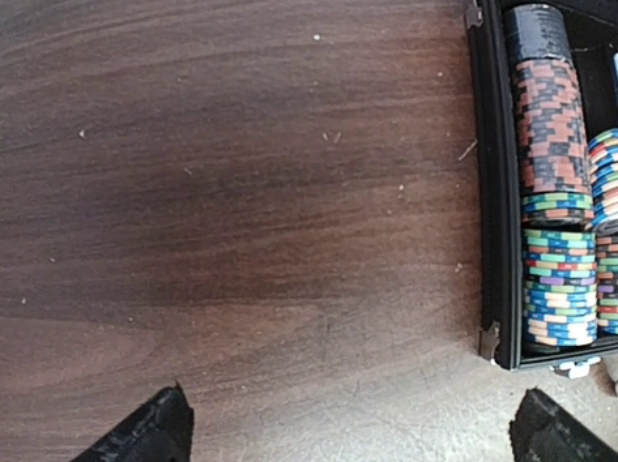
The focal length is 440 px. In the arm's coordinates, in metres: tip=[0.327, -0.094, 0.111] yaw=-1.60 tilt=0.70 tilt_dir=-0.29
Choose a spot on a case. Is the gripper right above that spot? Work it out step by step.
Case: pixel (499, 191)
Going straight down, the gripper lands at: (304, 359)
Offset right in the picture ≈ 0.088 m
Offset up in the picture ≈ 0.078 m
Picture right, in the arm's axes = (cos(yaw), sin(yaw)) = (cos(-1.60), sin(-1.60)) = (-0.029, -1.000)
Picture up, in the arm's axes = (-sin(yaw), cos(yaw)) = (1.000, -0.029)
Move = offset right × picture right + offset up × picture up = 0.088 × (-0.029, -1.000) + 0.078 × (1.000, -0.029) = (0.075, -0.090) m
Goal = tip + move = (0.327, -0.094) + (0.075, -0.090) = (0.402, -0.184) m
Length of the move = √(0.075² + (-0.090)²) = 0.117 m
Lined up (within 0.02 m)? 0.117 ≥ 0.02, so no
